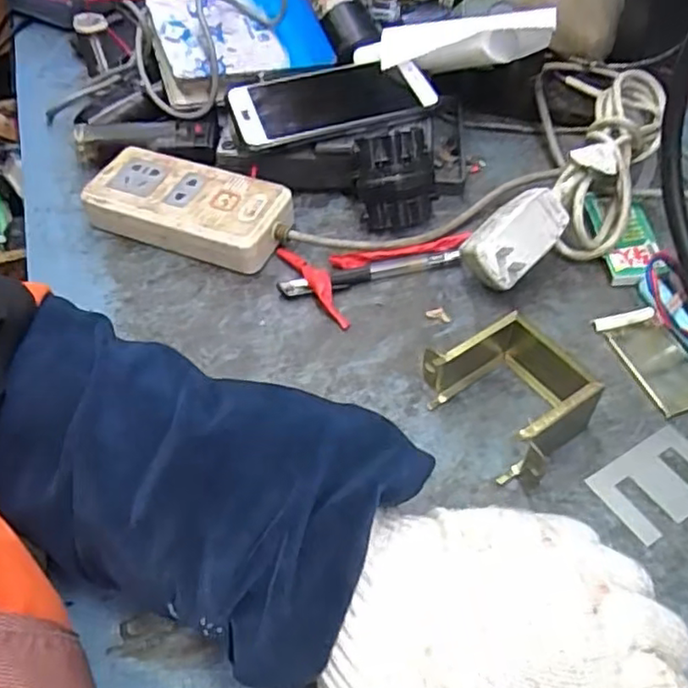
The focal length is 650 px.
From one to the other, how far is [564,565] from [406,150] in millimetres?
312

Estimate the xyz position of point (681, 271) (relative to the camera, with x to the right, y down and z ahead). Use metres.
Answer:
(0.210, -0.045, 0.404)

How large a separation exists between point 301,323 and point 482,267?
12.4 cm

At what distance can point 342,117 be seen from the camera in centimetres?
48.8

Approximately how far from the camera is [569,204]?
43.2cm

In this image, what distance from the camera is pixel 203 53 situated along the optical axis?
1.742 ft

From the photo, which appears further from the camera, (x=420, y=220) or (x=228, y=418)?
(x=420, y=220)

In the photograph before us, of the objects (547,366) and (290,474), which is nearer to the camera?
(290,474)

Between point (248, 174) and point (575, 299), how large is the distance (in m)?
0.256

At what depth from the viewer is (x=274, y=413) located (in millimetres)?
276

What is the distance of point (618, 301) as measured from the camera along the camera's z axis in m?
0.433

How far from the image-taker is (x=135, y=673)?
30.1cm

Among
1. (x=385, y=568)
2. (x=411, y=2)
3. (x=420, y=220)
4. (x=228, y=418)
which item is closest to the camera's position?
(x=385, y=568)

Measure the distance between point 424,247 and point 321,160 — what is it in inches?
4.10

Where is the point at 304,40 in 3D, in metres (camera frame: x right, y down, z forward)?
(-0.035, -0.273, 0.584)

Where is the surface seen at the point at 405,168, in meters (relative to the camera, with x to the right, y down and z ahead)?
(0.044, -0.125, 0.460)

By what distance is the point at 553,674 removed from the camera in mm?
204

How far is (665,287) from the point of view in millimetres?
431

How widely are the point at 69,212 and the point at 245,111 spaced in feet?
0.540

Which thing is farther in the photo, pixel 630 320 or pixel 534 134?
pixel 534 134

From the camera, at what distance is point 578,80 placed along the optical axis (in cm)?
57.0

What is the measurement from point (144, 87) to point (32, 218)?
0.153 m

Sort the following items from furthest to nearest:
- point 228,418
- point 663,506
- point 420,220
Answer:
point 420,220 > point 663,506 > point 228,418
